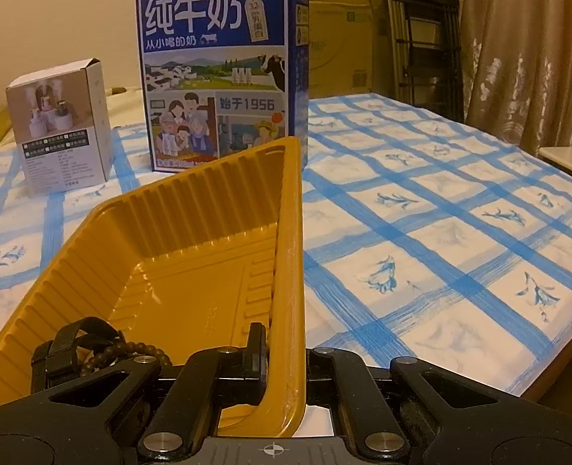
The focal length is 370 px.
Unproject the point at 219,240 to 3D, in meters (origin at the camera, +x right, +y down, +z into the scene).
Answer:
(-0.059, 0.007, 0.332)

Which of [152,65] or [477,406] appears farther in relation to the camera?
[152,65]

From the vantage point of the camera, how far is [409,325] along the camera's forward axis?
28.0 cm

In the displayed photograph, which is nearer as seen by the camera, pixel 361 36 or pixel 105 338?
pixel 105 338

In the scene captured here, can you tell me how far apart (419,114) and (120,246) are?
78.6 cm

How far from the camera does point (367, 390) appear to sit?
0.238 feet

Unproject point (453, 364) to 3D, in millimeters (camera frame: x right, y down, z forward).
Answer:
(122, 95, 244)

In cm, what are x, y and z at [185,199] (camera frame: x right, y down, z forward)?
(-9.0, -3.0, 33.2)

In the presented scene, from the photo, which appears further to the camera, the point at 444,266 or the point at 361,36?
the point at 361,36

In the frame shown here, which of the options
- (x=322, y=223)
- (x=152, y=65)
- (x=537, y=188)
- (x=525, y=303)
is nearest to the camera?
(x=525, y=303)

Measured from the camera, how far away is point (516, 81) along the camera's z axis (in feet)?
4.455

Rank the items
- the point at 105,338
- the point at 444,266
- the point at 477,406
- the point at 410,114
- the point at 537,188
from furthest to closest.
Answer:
the point at 410,114 → the point at 537,188 → the point at 444,266 → the point at 105,338 → the point at 477,406

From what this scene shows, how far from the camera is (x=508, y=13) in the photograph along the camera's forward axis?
4.066ft

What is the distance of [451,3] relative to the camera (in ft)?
4.761

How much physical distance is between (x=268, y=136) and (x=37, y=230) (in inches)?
12.89

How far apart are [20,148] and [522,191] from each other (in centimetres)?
76.3

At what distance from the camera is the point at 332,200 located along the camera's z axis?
1.520ft

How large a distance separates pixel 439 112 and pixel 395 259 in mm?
1614

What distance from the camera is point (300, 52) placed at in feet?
1.430

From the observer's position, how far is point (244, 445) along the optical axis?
5.5 centimetres

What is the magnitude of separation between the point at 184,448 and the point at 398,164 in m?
0.575

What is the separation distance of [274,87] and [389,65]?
1203 mm

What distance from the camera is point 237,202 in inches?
12.66
